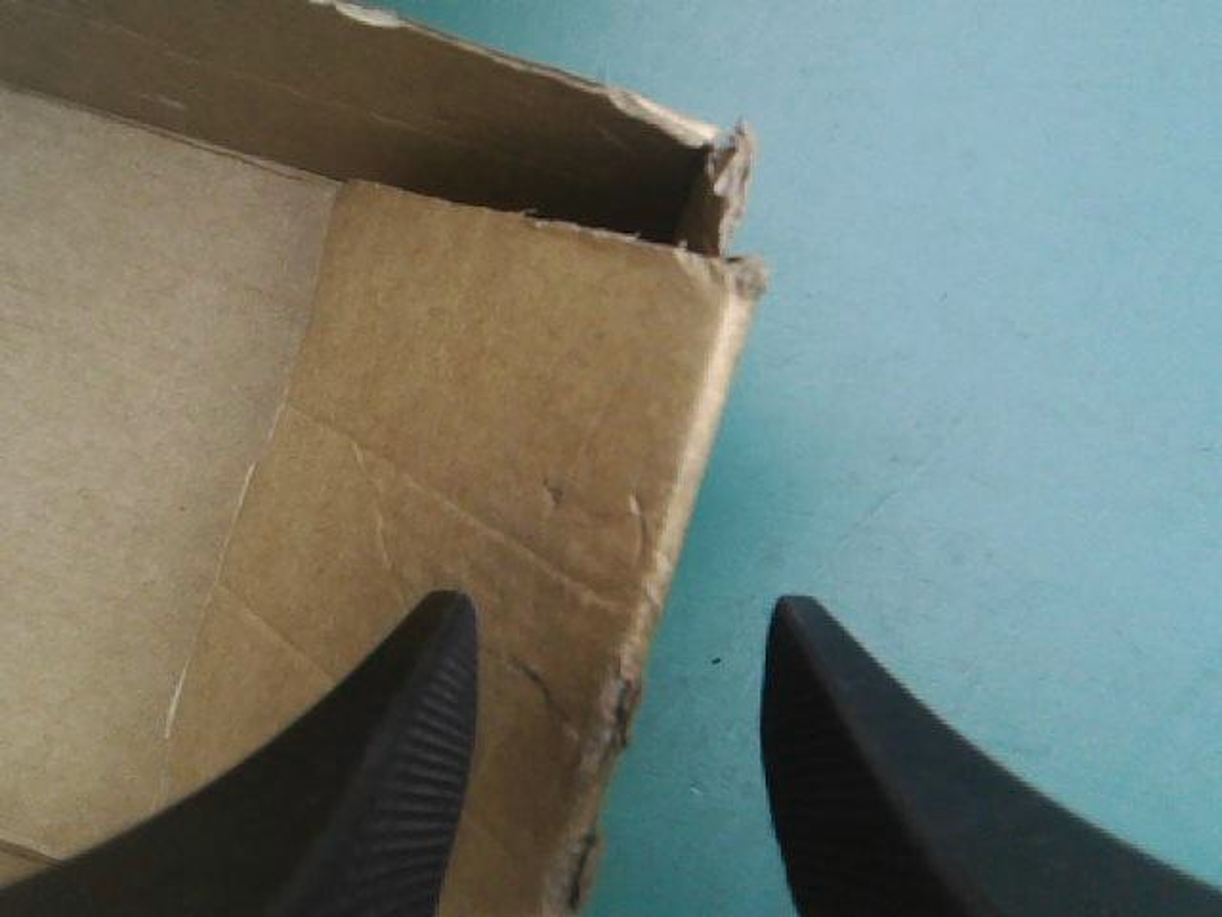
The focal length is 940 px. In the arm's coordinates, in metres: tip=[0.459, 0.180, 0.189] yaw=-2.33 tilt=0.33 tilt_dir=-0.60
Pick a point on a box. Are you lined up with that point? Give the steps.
Box: pixel (461, 333)
Where the gripper would land: (619, 662)
Gap right in the image ≈ -0.028 m
Gap up in the image ≈ 0.044 m
Image right, in the arm's axes = (cos(yaw), sin(yaw)) = (cos(-2.33), sin(-2.33)) = (-0.688, -0.725)
Image up, in the arm's axes = (-sin(yaw), cos(yaw)) = (0.725, -0.688)
Move = gap right × image right + gap up × image up = -0.028 × (-0.688, -0.725) + 0.044 × (0.725, -0.688) = (0.051, -0.010) m
Target = tip + move = (0.459, 0.180) + (0.051, -0.010) = (0.510, 0.170) m
Length of the move = √(0.051² + (-0.010)²) = 0.052 m
Lined up (within 0.02 m)? 0.052 ≥ 0.02, so no
